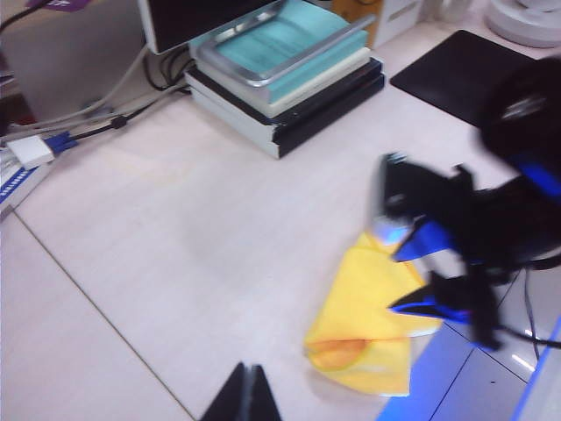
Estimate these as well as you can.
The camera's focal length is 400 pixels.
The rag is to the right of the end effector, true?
yes
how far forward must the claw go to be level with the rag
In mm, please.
246 millimeters
